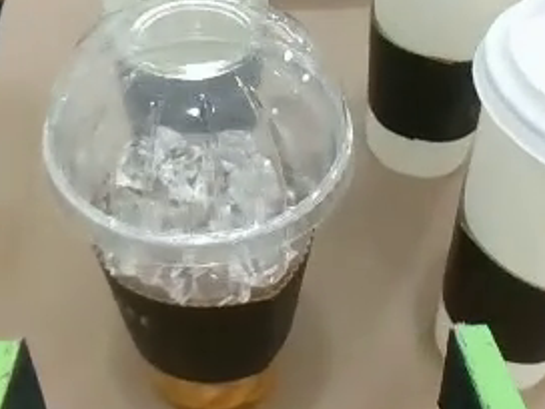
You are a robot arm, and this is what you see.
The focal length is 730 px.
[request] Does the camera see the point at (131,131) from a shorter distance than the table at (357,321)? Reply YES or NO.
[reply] YES
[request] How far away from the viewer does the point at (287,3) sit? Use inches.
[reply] around 20.1 inches
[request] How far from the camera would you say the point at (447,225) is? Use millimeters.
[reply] around 378 millimeters
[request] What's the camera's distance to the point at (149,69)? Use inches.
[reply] around 7.1 inches
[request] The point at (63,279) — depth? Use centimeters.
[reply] around 34.8 centimeters
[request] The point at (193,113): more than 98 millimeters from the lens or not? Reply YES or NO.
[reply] YES
